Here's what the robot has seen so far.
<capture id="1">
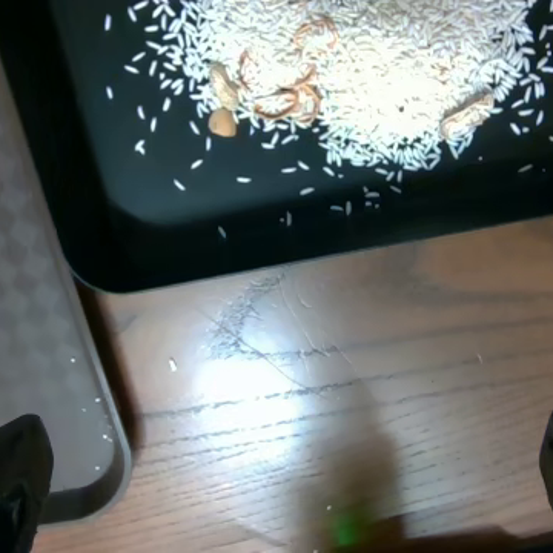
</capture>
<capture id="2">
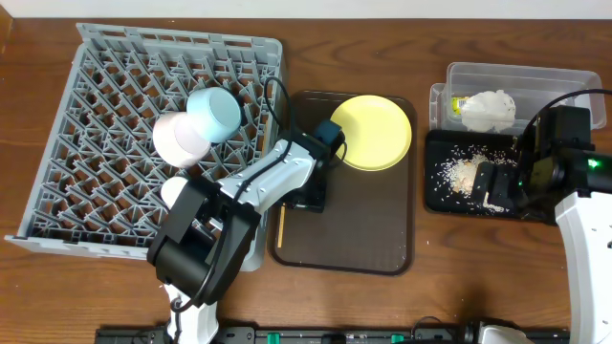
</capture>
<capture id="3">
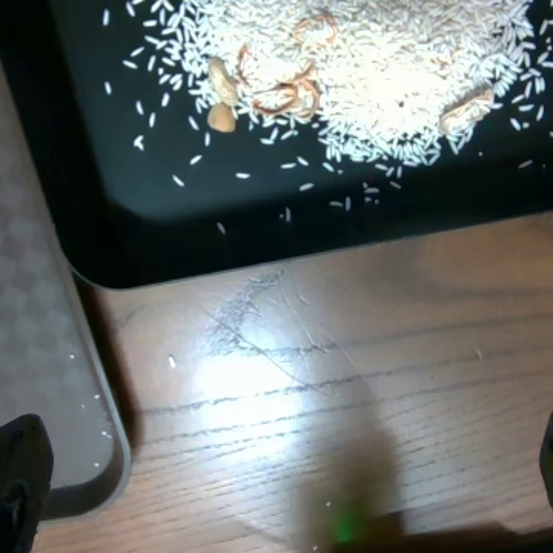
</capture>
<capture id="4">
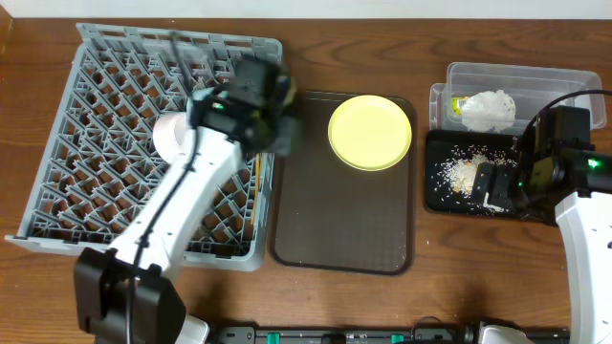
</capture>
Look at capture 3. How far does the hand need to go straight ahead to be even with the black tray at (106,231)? approx. 164 millimetres
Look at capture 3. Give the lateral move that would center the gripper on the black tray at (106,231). left by 91 millimetres
